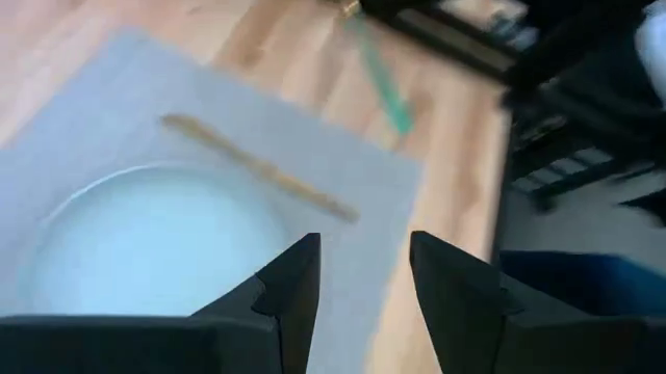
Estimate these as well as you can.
Q1. If the left and right halves of the photo were swapped, would the part of the plate at pixel (146, 249) end up in the left half?
A1. no

Q2. Gust hitting the plate at pixel (146, 249) on its outward-facing side: would it move right or left in the photo?
A2. right

